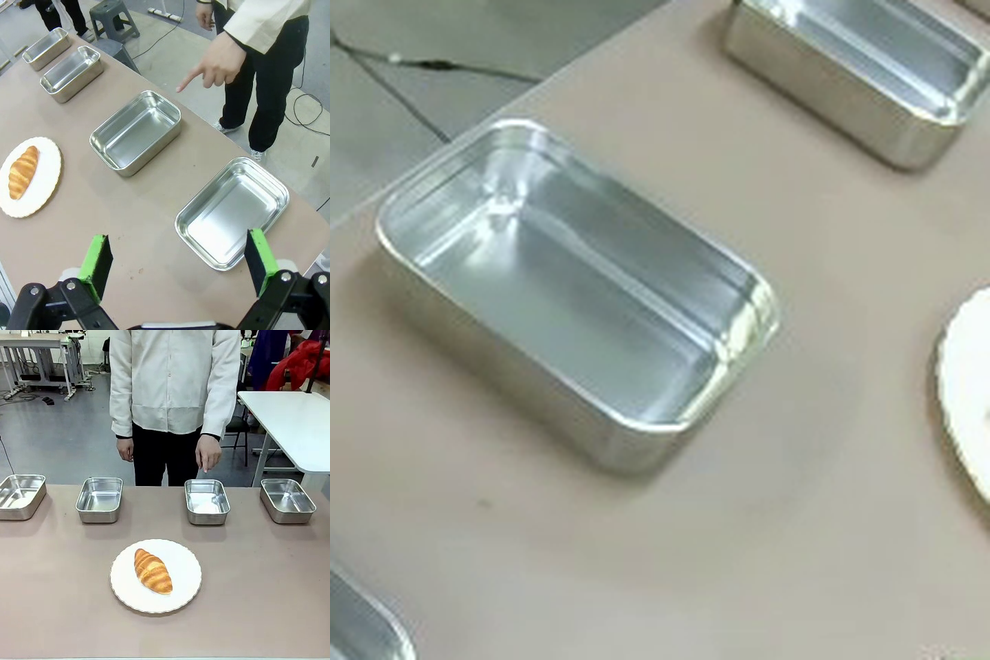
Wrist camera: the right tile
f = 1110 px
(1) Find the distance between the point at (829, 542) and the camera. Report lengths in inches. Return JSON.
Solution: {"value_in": 21.4}
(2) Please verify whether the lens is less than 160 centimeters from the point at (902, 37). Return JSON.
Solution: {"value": true}
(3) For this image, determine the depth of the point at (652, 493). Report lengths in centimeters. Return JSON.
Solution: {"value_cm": 53.0}
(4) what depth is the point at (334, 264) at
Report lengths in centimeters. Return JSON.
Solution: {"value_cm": 55.1}
